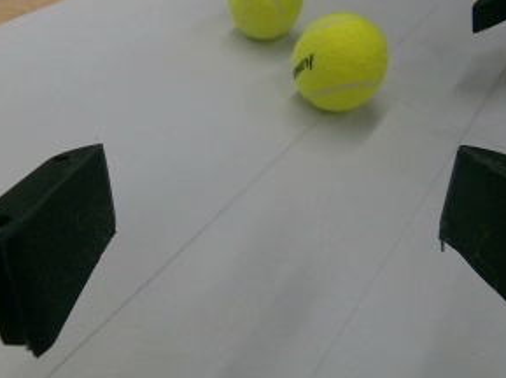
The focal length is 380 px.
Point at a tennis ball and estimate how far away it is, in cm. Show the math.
Pixel: (340, 53)
Endpoints: (305, 96), (374, 27)
Apparent span = sqrt((374 - 305)^2 + (96 - 27)^2) = 98 px
Physical span ≈ 6.3 cm
Depth = focal length * physical span / apparent span = 380 * 6.3 / 98 = 24.4 cm
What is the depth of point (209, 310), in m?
0.186
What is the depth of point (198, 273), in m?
0.198
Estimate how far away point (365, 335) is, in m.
0.183
